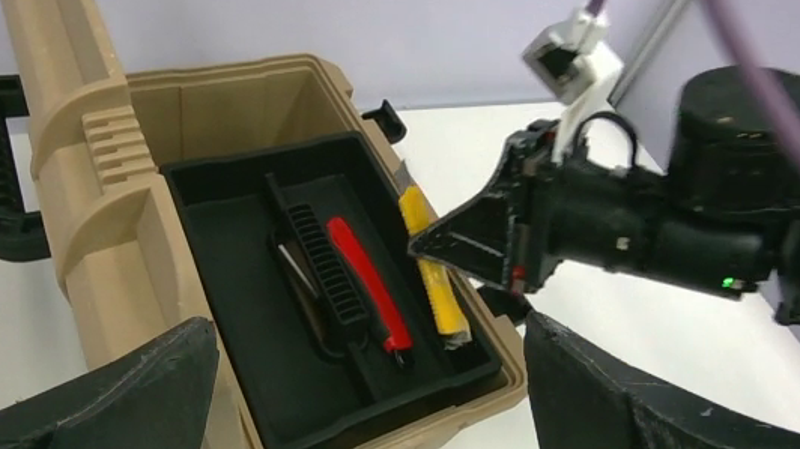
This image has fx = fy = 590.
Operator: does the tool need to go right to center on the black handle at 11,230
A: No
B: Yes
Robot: A: No
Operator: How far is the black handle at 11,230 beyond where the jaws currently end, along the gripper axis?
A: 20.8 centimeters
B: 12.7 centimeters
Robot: B: 12.7 centimeters
